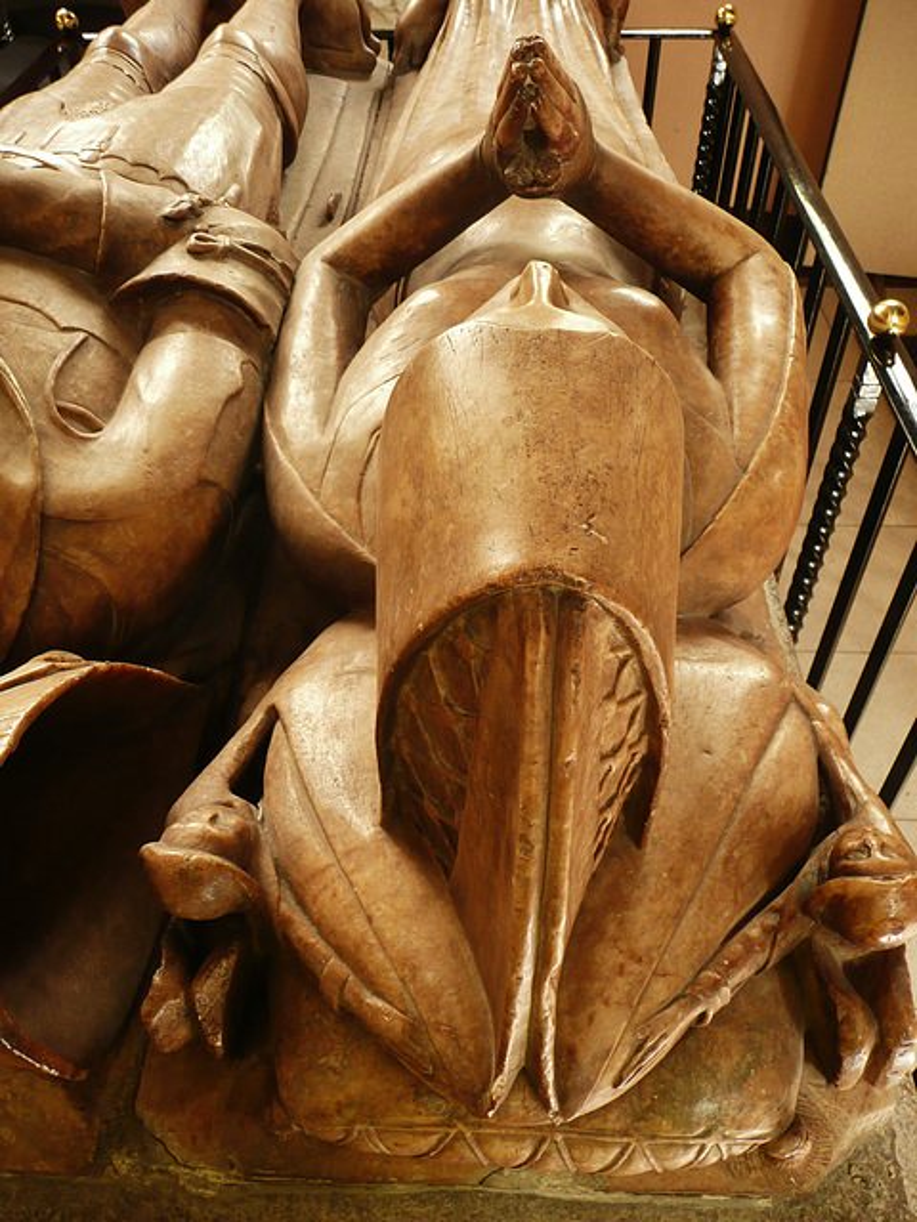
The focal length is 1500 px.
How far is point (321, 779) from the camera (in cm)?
134.4
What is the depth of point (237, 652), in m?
1.73
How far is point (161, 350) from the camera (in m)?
1.64
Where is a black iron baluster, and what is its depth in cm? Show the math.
Pixel: (830, 495)
Edge pixels: (810, 682), (864, 358)
Size in pixels = sqrt((864 - 810)^2 + (682 - 358)^2) = 328 px
Physical size: about 42.0 cm
Distance = focal length * physical size / size in pixels = 1500 * 42.0 / 328 = 192.1 cm
